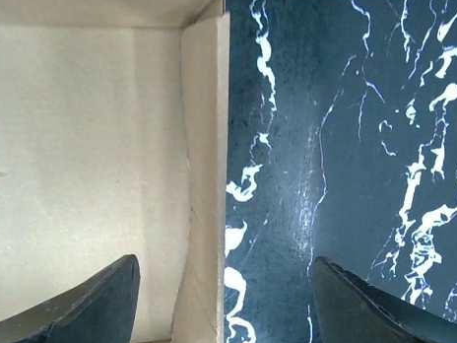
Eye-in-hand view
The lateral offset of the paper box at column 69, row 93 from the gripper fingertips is 0.07 m left.
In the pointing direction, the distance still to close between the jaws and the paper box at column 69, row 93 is 0.08 m.
